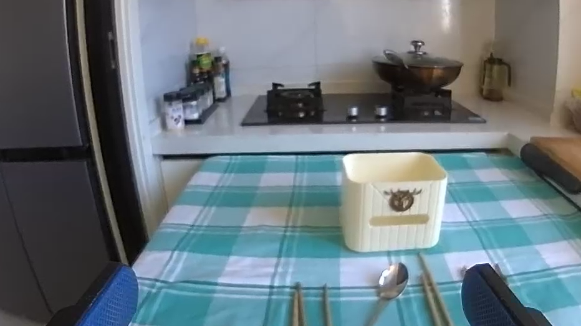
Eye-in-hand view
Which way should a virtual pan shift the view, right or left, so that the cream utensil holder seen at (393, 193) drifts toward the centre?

right

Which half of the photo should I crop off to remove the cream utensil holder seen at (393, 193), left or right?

right

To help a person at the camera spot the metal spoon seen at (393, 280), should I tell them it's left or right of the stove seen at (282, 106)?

right

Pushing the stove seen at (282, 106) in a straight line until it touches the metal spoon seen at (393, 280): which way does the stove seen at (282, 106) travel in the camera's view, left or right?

right

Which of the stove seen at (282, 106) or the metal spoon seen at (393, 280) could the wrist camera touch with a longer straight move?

the stove

